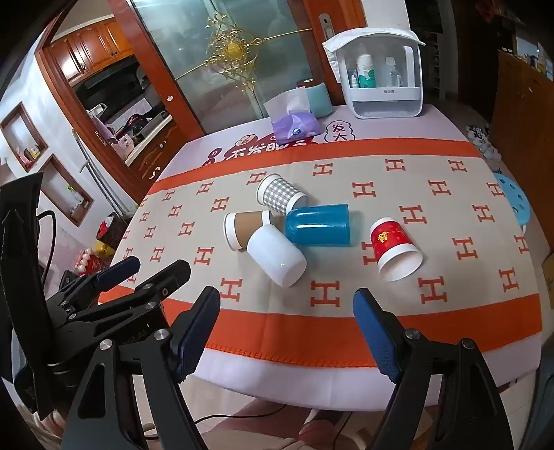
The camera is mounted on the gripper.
[INFO] depth order the point at (269, 178) vs the point at (220, 384) - farther: The point at (269, 178).
[INFO] depth order the point at (134, 100) vs the point at (416, 183) - farther: The point at (134, 100).
[INFO] depth order the point at (144, 298) vs the point at (189, 289) - farther: The point at (189, 289).
[INFO] the point at (241, 142) depth from viewpoint: 70 centimeters.
[INFO] Euclidean the point at (134, 100)–the point at (189, 289): 256 centimeters.
